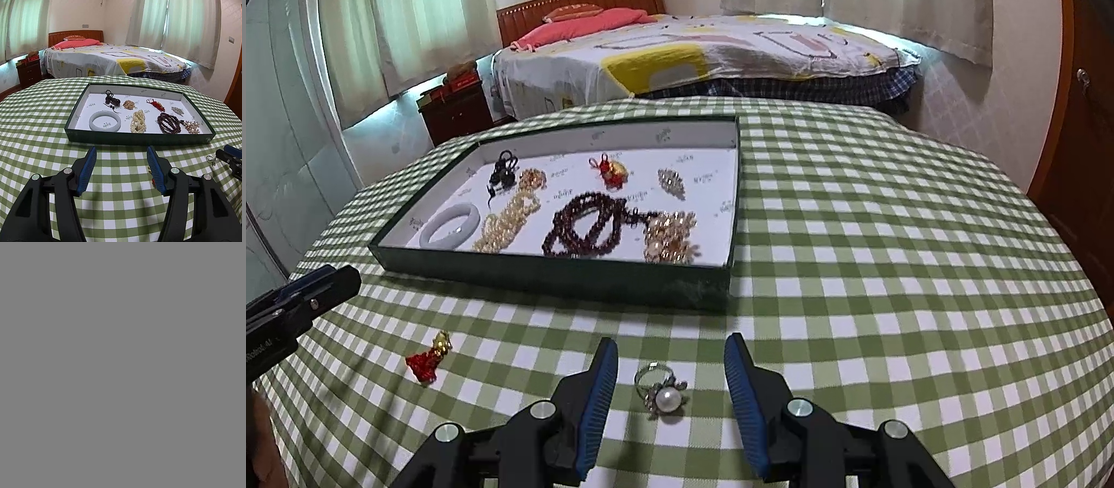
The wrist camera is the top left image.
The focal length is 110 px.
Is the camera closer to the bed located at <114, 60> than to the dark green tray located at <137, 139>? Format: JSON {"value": false}
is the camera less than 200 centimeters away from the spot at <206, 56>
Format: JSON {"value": true}
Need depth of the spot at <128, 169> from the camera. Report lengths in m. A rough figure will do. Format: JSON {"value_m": 0.17}
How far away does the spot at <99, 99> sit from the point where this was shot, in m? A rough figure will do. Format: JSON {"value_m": 0.33}
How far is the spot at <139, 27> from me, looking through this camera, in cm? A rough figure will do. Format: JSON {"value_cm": 154}
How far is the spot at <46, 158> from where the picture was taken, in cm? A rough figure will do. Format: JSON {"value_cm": 17}
